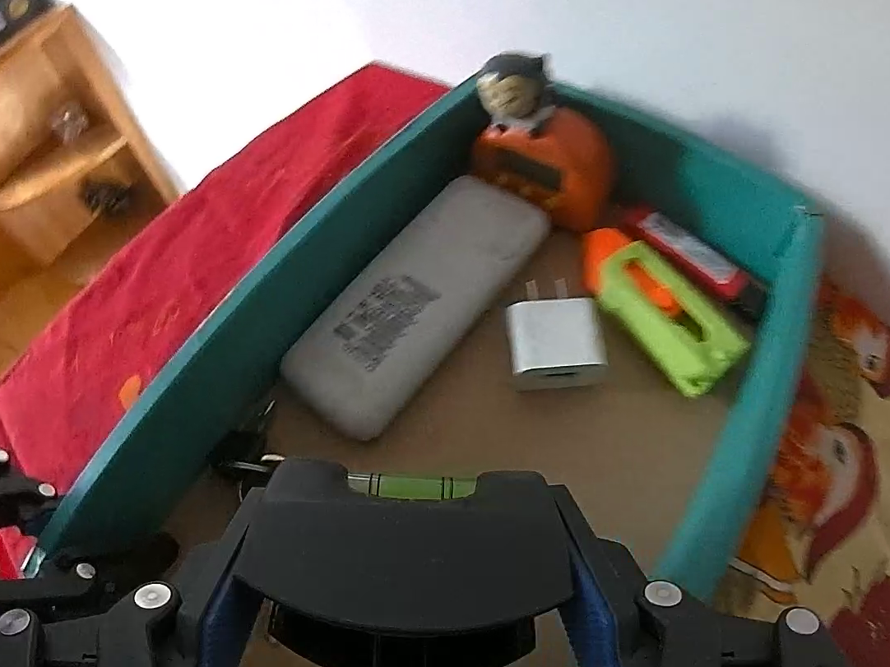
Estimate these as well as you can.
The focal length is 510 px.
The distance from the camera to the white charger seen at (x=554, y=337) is 21 cm.
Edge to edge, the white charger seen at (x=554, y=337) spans 4 cm.
